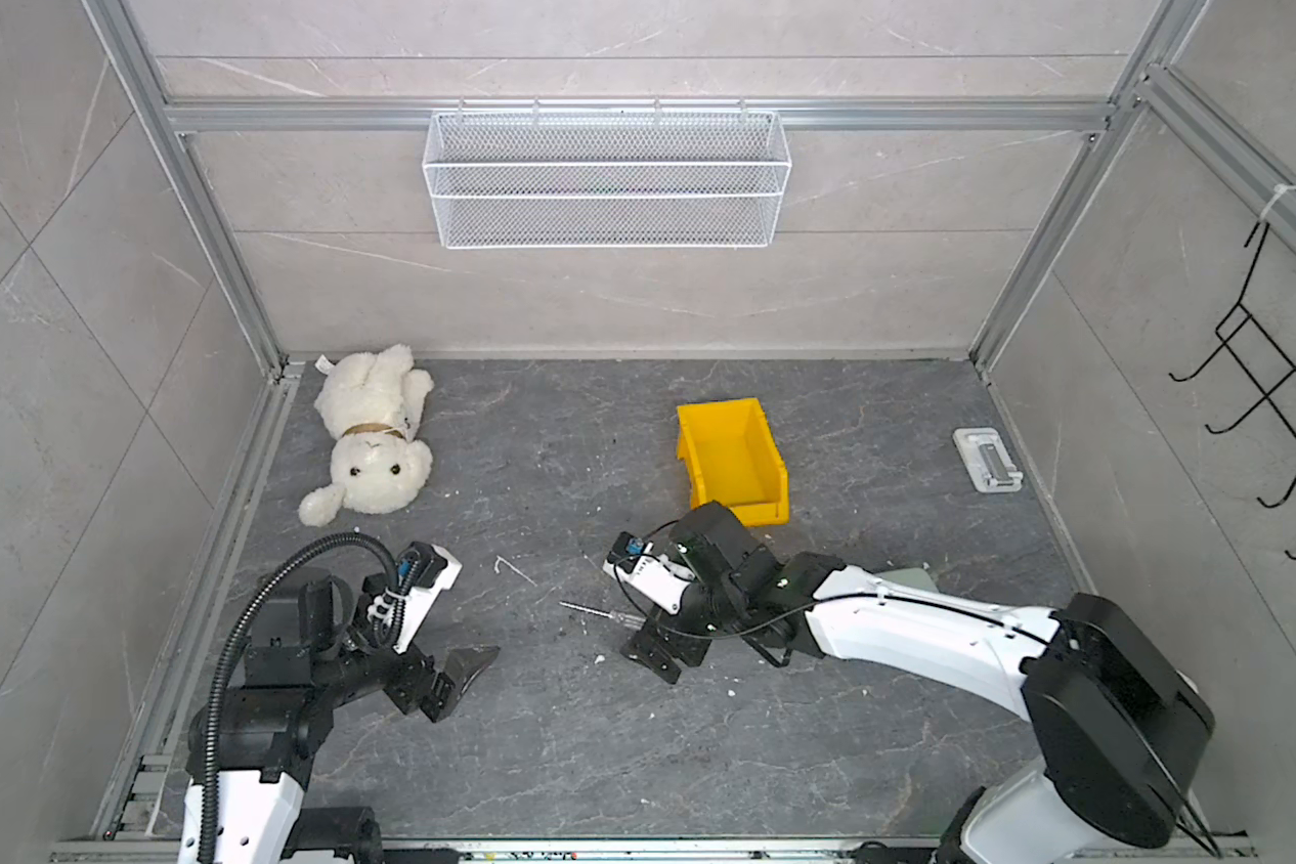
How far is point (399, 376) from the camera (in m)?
1.068
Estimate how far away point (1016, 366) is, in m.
1.217
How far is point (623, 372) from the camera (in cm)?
121.7
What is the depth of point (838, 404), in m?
1.176
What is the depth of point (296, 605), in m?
0.570
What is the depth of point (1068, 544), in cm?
107.6
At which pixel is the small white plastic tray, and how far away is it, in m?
(982, 450), 1.099 m
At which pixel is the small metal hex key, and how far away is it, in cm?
(516, 569), 98.8 cm
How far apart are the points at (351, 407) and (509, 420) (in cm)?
23.6
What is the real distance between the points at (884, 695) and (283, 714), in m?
0.676
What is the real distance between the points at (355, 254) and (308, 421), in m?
0.266
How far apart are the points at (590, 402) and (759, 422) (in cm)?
26.8
